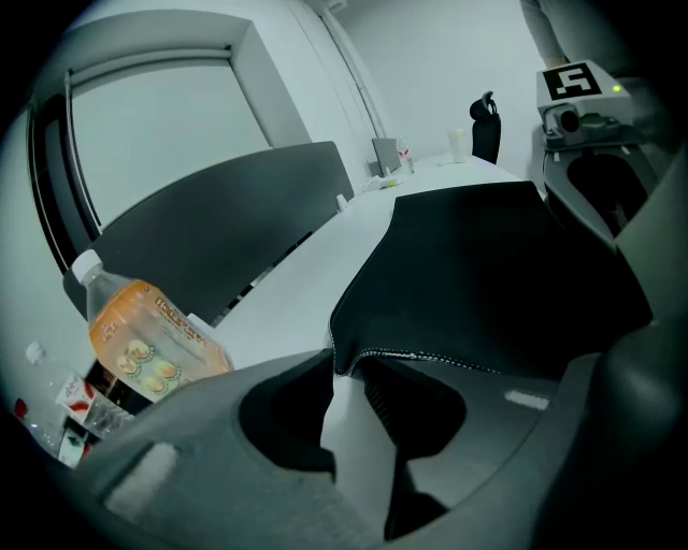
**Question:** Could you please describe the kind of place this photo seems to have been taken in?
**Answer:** It appears to be an indoor room, such as an office, with pale walls and a long white table.

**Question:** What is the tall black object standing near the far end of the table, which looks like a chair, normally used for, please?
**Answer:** Sitting on.

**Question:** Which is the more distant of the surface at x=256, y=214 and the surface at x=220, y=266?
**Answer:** The surface at x=256, y=214.

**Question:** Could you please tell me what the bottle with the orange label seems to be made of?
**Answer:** It seems to be made of clear plastic.

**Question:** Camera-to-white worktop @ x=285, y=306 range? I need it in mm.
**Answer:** 233 millimeters.

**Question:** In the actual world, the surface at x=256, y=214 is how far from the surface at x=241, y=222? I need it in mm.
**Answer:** 39 millimeters.

